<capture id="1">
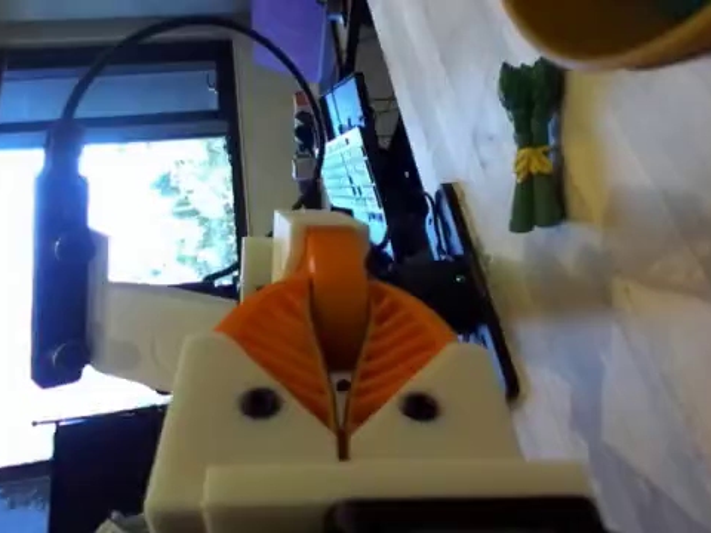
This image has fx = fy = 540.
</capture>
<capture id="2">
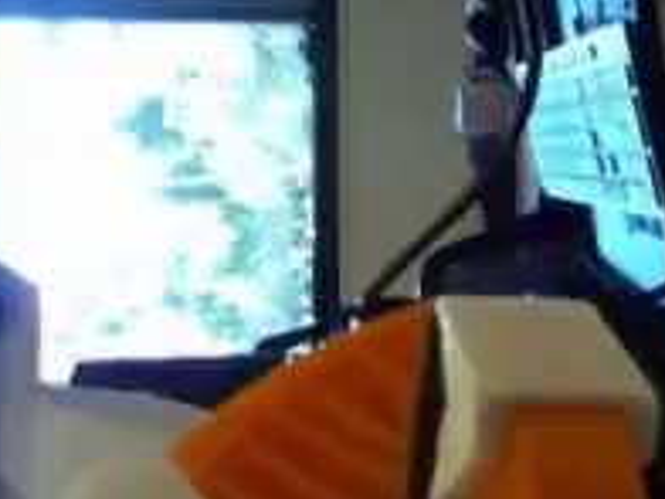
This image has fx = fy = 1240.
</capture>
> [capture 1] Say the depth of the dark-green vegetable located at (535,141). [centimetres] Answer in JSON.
{"estimate_cm": 31.7}
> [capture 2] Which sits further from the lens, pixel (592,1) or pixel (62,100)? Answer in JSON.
{"estimate": "pixel (62,100)"}
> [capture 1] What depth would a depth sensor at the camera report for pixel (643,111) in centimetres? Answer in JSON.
{"estimate_cm": 24.9}
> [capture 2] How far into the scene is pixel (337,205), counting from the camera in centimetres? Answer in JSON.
{"estimate_cm": 310.8}
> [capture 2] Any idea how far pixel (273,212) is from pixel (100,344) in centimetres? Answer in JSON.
{"estimate_cm": 51.6}
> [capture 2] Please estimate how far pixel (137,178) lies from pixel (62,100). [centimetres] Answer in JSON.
{"estimate_cm": 28.5}
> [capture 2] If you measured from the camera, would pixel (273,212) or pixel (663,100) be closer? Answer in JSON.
{"estimate": "pixel (663,100)"}
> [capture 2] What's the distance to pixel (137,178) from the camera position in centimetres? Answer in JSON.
{"estimate_cm": 326.5}
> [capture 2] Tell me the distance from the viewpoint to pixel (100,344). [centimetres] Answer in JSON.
{"estimate_cm": 309.5}
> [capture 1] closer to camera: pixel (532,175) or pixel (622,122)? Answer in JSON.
{"estimate": "pixel (622,122)"}
